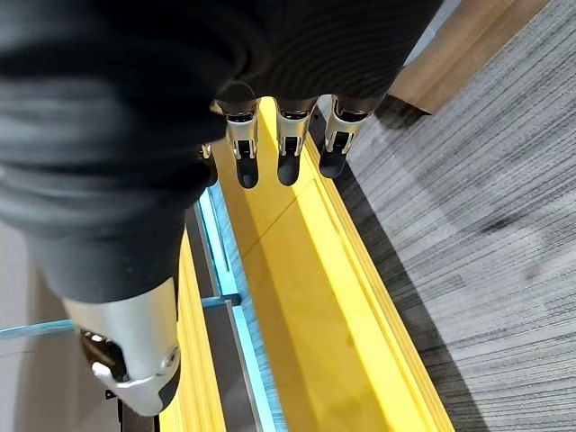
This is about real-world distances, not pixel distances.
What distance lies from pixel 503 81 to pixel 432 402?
19.94 inches

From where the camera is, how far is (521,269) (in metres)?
0.443

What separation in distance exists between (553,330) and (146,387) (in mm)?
570

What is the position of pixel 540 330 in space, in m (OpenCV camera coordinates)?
(0.405, 0.154, 0.425)

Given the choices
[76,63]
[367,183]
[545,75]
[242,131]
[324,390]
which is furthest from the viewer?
[367,183]

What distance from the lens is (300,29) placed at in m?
0.065

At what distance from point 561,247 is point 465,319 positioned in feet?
0.623

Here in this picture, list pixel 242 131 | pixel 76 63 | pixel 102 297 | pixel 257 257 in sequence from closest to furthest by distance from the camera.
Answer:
pixel 76 63 → pixel 102 297 → pixel 242 131 → pixel 257 257

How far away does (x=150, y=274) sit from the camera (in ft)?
0.209

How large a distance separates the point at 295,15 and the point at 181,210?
49 mm

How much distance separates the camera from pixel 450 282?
1.752 feet

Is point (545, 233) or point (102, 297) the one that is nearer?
point (102, 297)

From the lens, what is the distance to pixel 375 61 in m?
0.081

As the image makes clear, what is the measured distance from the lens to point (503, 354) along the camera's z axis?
0.467 m

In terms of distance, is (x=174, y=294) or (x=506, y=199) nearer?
(x=174, y=294)

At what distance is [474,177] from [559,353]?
294 mm

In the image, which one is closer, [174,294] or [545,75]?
[174,294]

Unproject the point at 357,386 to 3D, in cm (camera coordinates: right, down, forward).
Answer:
(14.9, 28.0, 50.4)

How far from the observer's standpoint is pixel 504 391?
1.534 feet

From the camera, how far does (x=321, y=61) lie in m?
0.078

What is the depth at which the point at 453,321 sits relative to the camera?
20.98 inches

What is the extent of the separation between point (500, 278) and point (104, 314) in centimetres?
58.1

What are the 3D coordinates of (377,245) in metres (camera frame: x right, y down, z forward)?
(0.245, 0.038, 0.669)
